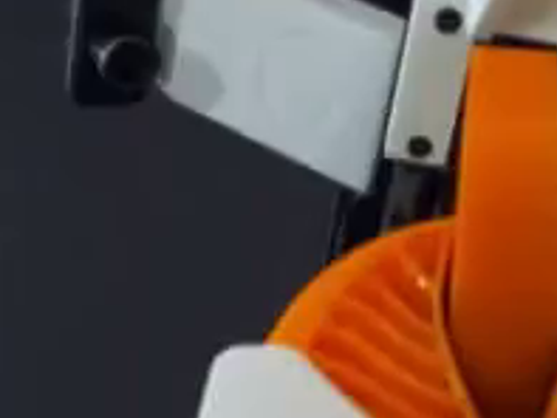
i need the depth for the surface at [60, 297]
236 cm
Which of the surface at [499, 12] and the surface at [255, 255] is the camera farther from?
The surface at [255, 255]
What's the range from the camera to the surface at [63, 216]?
251 cm
